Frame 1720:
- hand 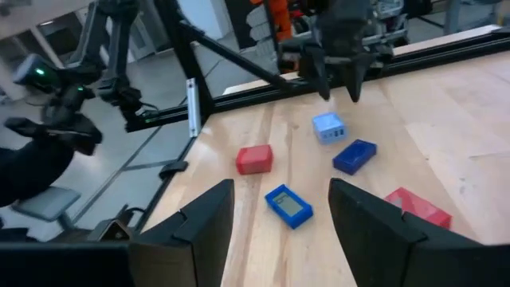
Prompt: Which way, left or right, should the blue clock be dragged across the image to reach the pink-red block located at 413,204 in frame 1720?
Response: right

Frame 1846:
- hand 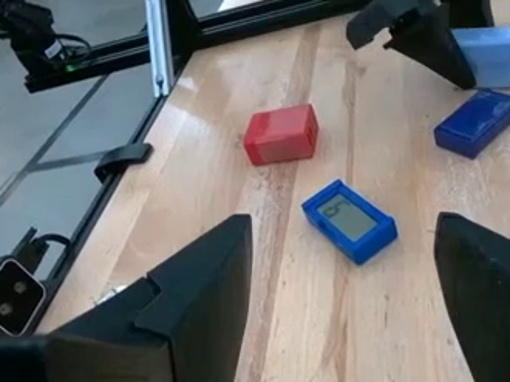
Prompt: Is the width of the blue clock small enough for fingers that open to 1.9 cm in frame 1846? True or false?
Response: false

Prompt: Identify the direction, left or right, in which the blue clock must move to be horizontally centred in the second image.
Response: left

